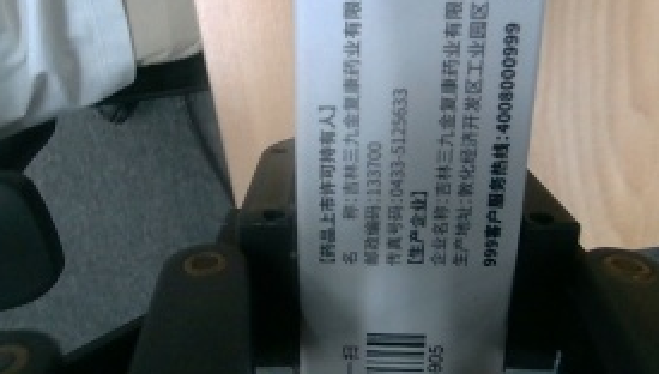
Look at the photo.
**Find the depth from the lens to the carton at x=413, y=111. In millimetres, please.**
Roughly 64 millimetres.

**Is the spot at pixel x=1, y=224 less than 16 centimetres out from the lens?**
No

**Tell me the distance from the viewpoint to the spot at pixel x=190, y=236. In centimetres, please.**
102 centimetres from the camera.

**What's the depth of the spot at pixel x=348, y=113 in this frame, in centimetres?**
The camera is 6 centimetres from the spot at pixel x=348, y=113.

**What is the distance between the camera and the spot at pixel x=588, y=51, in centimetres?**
Approximately 29 centimetres.

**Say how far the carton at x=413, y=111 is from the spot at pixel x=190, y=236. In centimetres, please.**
Straight line: 100 centimetres.

